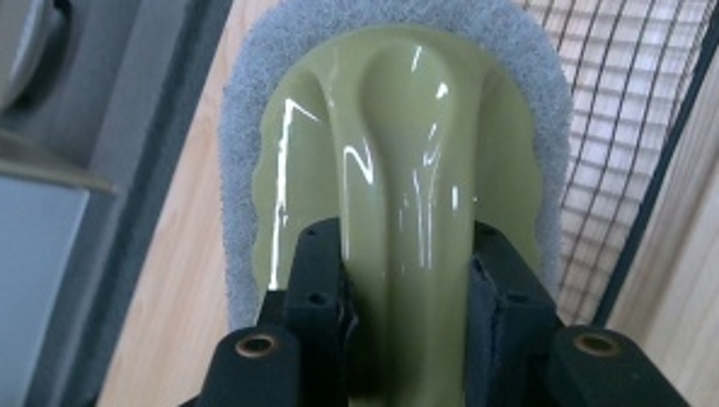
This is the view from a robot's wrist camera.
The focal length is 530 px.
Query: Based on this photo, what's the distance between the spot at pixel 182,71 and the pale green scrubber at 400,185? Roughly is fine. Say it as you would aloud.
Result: one thousand three hundred sixty-five millimetres
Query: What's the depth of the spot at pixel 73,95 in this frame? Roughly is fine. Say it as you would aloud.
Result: one thousand five hundred sixty-two millimetres
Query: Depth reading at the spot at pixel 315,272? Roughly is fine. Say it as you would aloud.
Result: eighty-two millimetres
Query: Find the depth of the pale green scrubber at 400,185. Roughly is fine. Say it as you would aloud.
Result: eighty-seven millimetres
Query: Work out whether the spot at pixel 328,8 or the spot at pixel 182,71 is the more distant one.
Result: the spot at pixel 182,71
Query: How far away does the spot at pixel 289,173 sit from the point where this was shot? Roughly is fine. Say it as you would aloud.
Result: one hundred three millimetres
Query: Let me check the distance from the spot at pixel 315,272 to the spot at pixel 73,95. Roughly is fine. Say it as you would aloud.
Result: one thousand seven hundred forty-three millimetres
